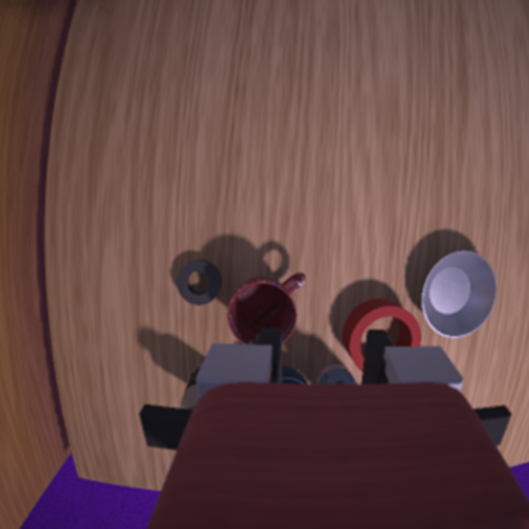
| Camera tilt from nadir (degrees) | 8 |
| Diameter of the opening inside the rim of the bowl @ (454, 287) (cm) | 13 |
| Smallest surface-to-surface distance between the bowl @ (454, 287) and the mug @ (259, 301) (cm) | 17 |
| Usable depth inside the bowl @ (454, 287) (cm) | 3 |
